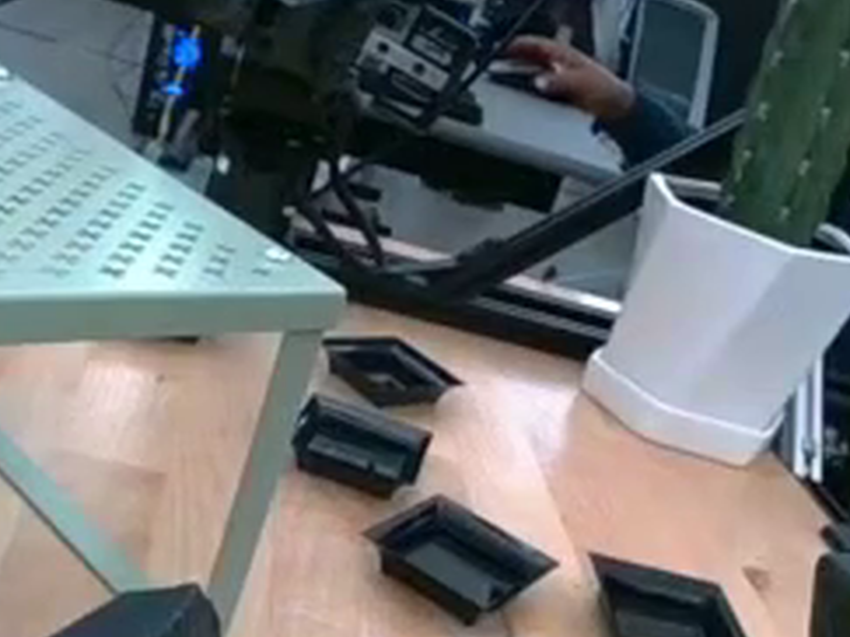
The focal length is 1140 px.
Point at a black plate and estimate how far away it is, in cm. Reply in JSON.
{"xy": [676, 631], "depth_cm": 47.0}
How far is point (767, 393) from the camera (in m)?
0.69
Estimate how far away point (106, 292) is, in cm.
27.2
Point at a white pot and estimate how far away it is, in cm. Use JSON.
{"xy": [736, 299], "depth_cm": 65.4}
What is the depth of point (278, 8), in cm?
51.2
